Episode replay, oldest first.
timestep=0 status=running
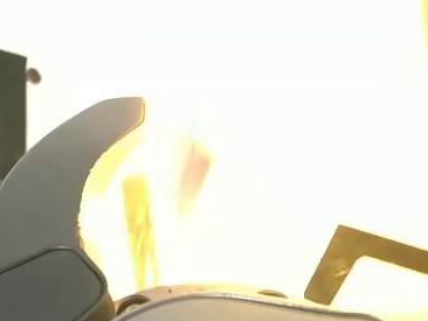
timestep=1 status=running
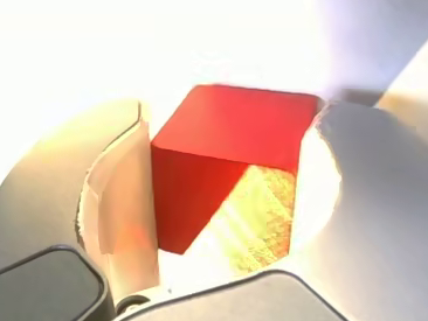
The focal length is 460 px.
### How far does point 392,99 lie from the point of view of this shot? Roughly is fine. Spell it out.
Fourteen centimetres

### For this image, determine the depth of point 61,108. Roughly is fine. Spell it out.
Eighteen centimetres

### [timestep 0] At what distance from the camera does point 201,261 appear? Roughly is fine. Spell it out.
Twenty-seven centimetres

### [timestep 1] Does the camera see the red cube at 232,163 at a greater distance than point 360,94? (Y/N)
N

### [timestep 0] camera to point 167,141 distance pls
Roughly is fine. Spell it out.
Twenty-three centimetres

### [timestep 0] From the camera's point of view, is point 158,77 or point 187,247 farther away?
Point 187,247

